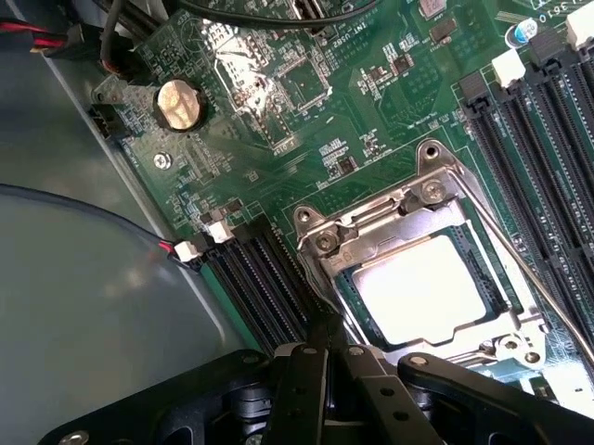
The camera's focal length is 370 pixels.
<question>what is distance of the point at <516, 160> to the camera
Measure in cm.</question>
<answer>Around 12.6 cm.</answer>
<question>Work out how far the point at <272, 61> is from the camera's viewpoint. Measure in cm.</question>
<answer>Approximately 14.0 cm.</answer>
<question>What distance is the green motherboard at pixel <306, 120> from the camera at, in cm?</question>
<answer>Around 14.4 cm.</answer>
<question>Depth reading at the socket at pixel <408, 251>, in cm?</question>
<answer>Close to 14.1 cm.</answer>
